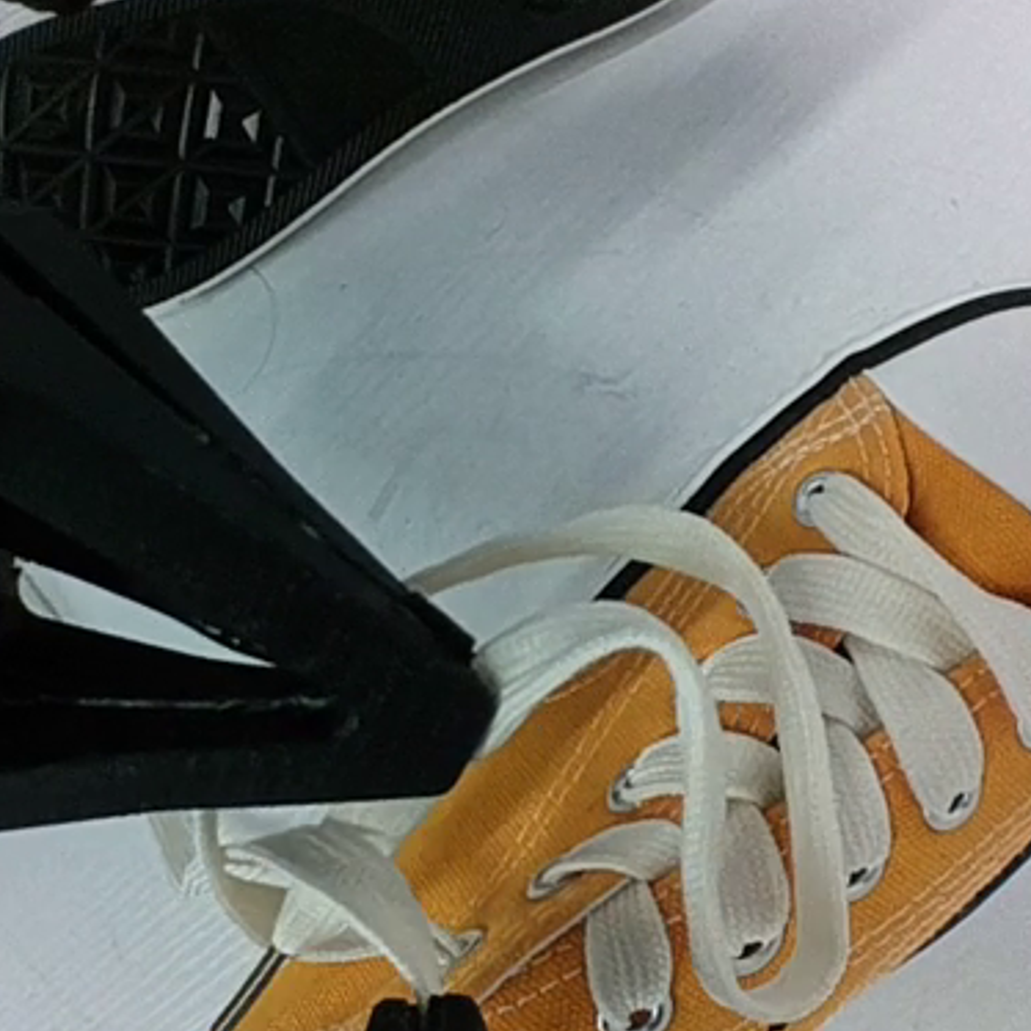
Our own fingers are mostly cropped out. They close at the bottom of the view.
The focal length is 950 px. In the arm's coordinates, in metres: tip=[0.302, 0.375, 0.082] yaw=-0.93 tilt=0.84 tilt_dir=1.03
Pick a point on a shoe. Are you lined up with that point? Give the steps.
Shoe: at (864, 671)
Going straight down, the gripper lands at: (504, 998)
Error right in the picture ≈ 0.047 m
Error up in the picture ≈ 0.040 m
Picture right, in the arm's axes = (cos(yaw), sin(yaw)) = (cos(-0.93), sin(-0.93)) = (0.598, -0.802)
Picture up, in the arm's axes = (-sin(yaw), cos(yaw)) = (0.802, 0.598)
Move = error right × picture right + error up × picture up = 0.047 × (0.598, -0.802) + 0.040 × (0.802, 0.598) = (0.060, -0.014) m
New position = tip + move = (0.302, 0.375) + (0.060, -0.014) = (0.362, 0.361) m
Distance to move = √(0.060² + (-0.014)²) = 0.062 m
Lined up (within 0.02 m)? 0.062 ≥ 0.02, so no
